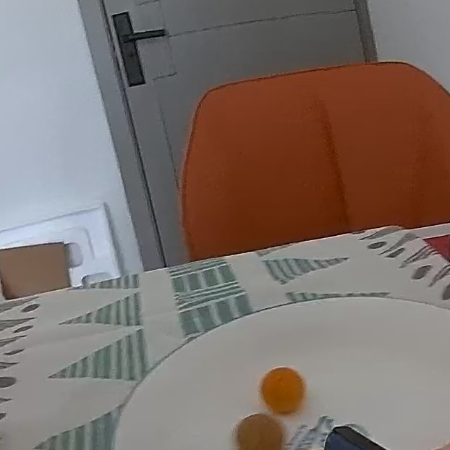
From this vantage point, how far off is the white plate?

26.1 centimeters

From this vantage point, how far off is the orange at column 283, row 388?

27.5 centimeters

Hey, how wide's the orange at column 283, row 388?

2.4 centimeters

